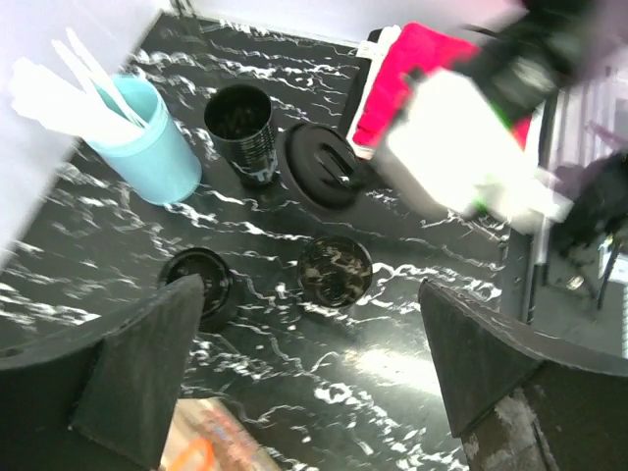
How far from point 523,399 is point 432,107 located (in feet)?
0.384

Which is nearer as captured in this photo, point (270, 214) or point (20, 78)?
point (20, 78)

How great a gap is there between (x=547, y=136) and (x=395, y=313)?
1.255ft

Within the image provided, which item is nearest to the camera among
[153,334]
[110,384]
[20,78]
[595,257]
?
[110,384]

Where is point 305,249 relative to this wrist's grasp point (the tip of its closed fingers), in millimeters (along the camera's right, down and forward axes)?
(-12, -4, 397)

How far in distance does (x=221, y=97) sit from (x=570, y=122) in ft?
1.796

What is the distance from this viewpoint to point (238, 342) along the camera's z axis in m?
0.509

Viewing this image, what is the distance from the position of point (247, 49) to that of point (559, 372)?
74.9 cm

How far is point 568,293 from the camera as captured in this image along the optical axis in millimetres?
512

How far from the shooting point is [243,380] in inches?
19.37

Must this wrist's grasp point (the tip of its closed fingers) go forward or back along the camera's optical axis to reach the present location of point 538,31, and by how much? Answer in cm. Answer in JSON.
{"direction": "forward", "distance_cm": 4.7}

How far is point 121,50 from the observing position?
68.2cm

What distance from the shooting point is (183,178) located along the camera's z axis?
56.5 cm

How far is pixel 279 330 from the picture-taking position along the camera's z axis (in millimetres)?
513

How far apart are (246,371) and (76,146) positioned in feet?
1.545

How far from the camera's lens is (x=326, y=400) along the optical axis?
1.574 ft

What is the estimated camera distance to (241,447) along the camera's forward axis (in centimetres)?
39.6

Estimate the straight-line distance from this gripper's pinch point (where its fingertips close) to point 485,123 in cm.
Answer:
9.9

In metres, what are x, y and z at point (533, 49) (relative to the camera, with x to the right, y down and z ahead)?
(0.114, -0.099, 0.198)

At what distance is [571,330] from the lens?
495mm

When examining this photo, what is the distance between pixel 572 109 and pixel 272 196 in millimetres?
511

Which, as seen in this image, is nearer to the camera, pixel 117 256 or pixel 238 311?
pixel 238 311

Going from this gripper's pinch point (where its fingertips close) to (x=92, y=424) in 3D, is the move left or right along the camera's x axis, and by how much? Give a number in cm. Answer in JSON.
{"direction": "left", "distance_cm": 4.3}

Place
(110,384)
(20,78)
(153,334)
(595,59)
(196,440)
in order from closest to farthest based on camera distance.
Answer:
(110,384)
(153,334)
(595,59)
(196,440)
(20,78)

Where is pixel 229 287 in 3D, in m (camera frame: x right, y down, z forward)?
(-0.103, 0.057, 0.457)

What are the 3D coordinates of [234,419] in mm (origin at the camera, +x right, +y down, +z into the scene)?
(-100, 221, 465)
